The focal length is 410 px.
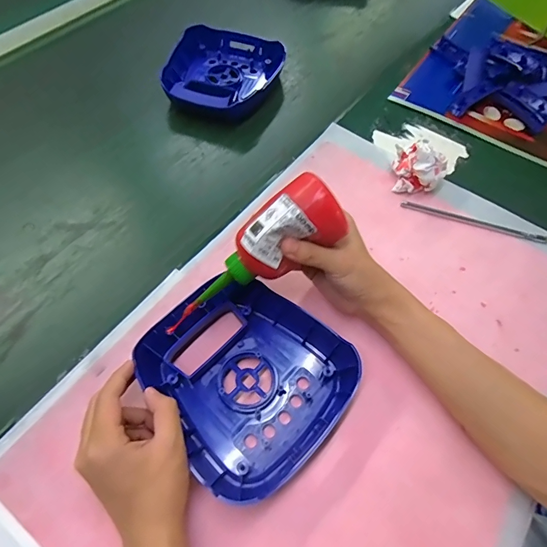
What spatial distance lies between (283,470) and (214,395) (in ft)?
0.292

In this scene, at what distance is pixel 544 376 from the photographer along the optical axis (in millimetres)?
404

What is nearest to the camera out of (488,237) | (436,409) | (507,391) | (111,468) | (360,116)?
(111,468)

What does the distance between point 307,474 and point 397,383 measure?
12.2cm

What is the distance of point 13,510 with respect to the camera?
335 mm

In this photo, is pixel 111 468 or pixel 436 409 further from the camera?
pixel 436 409

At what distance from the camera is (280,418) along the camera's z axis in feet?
1.219

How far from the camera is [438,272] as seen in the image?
1.529 feet

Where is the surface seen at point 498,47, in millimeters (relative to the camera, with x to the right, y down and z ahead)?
(362, -363, 653)

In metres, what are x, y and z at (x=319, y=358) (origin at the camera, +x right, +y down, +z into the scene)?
(0.045, 0.085, 0.405)

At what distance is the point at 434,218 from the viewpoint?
0.507m

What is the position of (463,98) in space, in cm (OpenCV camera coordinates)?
(28.6, -26.4, 61.0)

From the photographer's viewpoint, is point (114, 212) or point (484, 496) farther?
point (114, 212)

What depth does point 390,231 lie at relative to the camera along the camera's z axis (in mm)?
491

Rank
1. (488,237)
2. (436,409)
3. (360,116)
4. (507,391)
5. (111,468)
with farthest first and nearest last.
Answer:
(360,116) → (488,237) → (436,409) → (507,391) → (111,468)

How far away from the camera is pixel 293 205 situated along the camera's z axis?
13.25 inches

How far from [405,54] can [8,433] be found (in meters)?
0.763

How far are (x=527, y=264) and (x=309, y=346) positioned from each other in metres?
0.286

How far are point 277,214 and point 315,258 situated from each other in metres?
0.053

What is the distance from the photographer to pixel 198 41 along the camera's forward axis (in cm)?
66.3

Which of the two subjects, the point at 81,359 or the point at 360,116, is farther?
the point at 360,116

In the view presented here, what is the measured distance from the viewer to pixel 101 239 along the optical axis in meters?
0.496
